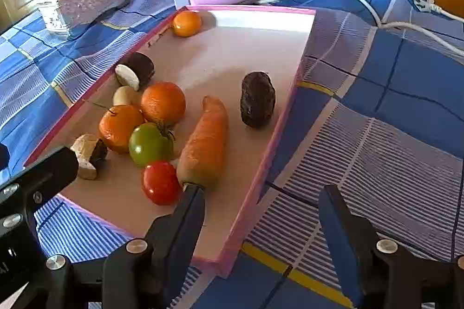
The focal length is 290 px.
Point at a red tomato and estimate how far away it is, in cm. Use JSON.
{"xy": [160, 183], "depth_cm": 16.7}
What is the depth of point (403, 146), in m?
0.209
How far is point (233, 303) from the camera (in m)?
0.132
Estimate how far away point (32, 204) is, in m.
0.082
